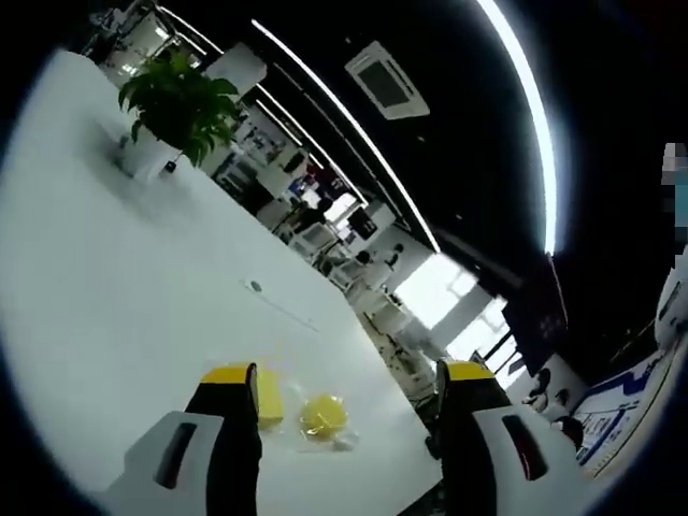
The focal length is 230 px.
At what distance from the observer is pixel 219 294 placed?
414mm

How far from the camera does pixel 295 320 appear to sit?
61.7cm

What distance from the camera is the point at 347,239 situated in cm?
414.8

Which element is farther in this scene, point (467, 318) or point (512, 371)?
point (467, 318)

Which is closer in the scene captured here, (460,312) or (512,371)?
(512,371)

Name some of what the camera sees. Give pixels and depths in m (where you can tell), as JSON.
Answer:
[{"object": "table", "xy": [98, 290]}, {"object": "rounder block", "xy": [320, 413], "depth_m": 0.320}]

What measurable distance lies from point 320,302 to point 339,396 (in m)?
0.497

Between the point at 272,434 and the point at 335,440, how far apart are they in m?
0.147

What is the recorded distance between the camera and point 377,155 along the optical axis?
4.117 meters

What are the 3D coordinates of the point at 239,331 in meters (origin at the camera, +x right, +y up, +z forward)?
(-0.206, -0.140, 0.381)

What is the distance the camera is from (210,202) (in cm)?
69.9

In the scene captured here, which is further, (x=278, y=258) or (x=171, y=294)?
(x=278, y=258)

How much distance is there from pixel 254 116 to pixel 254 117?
0.034 metres

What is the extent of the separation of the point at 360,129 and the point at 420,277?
13.259 feet

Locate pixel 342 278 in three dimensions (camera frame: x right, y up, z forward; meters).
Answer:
(-0.091, -0.335, 3.601)

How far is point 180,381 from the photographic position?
0.195m

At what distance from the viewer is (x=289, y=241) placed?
2.774m

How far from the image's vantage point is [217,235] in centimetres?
58.7
